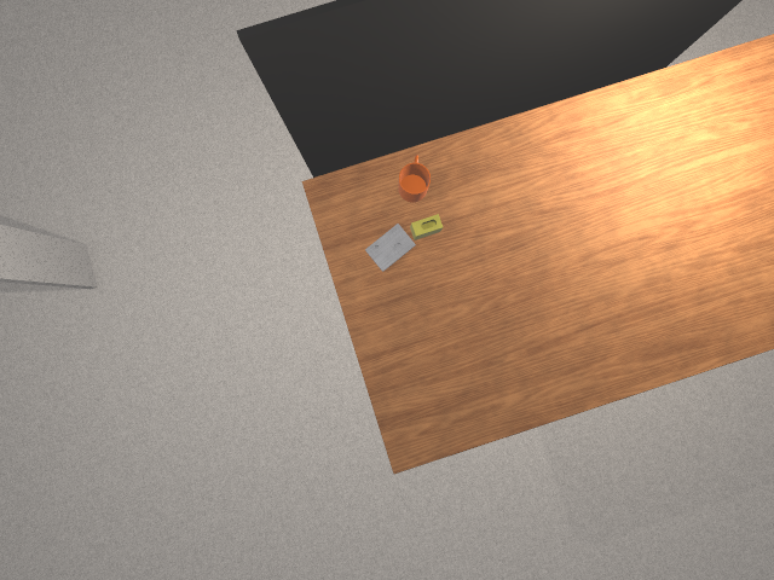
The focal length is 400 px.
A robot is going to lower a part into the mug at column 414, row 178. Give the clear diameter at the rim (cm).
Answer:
8
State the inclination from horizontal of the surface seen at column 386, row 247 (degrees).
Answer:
1
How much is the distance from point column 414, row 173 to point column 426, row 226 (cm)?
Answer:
16
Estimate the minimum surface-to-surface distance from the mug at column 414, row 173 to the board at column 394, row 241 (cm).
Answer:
7
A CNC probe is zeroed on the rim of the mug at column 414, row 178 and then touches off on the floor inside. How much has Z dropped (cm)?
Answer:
8
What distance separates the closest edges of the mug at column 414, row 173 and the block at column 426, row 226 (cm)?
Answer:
6
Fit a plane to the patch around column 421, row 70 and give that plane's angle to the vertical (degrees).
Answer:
0
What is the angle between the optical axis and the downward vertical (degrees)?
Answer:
3
